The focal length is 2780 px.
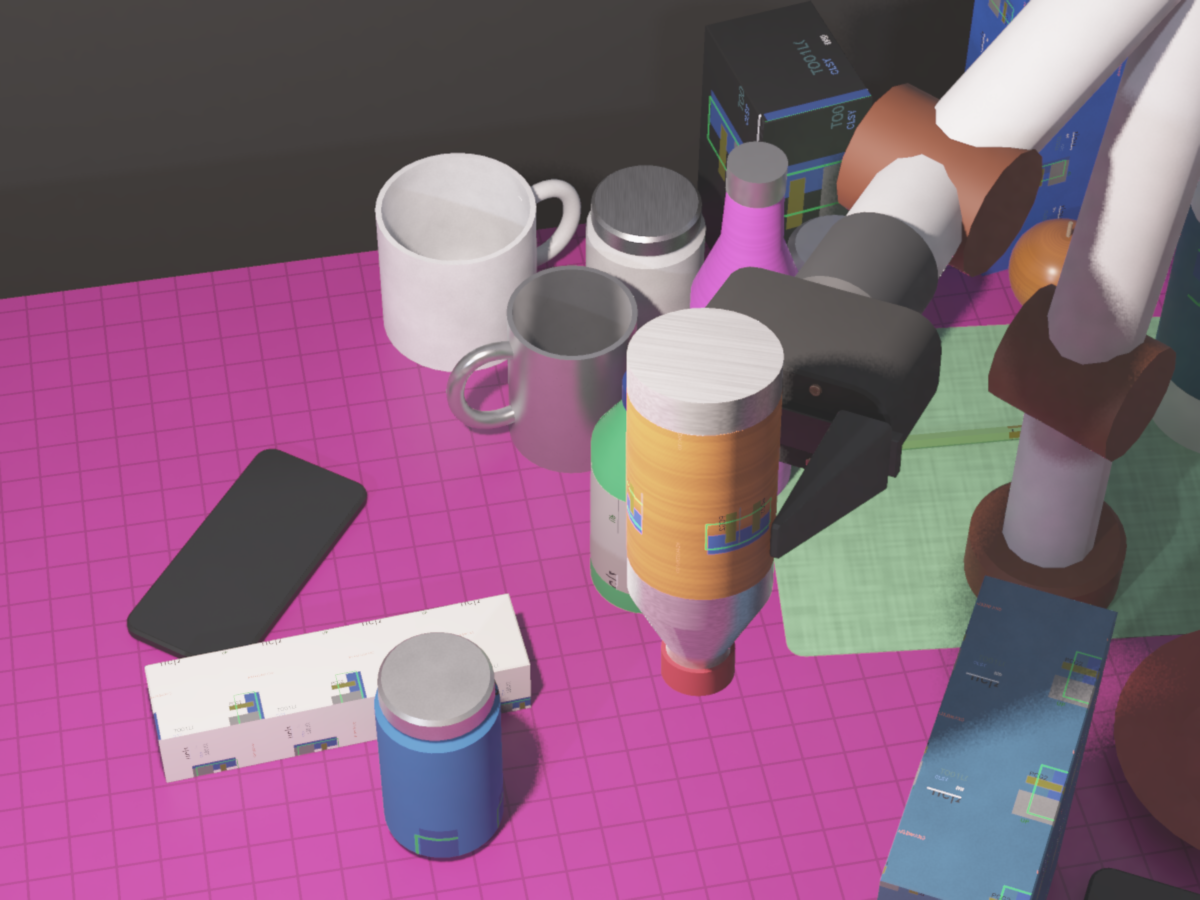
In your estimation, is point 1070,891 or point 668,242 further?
point 668,242

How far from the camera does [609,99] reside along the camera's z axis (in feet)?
6.561

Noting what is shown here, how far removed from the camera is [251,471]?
60.17 inches

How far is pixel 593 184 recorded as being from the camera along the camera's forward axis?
206.0cm

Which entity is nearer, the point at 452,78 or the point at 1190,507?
the point at 1190,507

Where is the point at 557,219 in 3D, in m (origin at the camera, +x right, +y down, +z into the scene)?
(-0.032, -0.173, 2.080)

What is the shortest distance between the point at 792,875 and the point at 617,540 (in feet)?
0.643

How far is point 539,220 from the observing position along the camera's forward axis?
6.816 feet

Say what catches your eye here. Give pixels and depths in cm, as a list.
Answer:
- bottle (702,485): 102.4 cm
- mug (550,382): 148.7 cm

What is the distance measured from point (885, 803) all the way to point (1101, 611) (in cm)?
22.2

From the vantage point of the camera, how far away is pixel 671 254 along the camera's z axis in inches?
60.61

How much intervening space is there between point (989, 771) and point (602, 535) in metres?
0.338

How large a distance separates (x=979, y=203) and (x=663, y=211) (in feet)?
1.158

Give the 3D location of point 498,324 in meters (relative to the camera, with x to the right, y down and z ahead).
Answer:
(-0.057, -0.071, 1.570)

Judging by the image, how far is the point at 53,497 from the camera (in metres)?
1.526

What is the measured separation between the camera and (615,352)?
1.479 m

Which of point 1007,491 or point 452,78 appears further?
point 452,78

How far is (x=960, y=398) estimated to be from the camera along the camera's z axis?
157.8cm
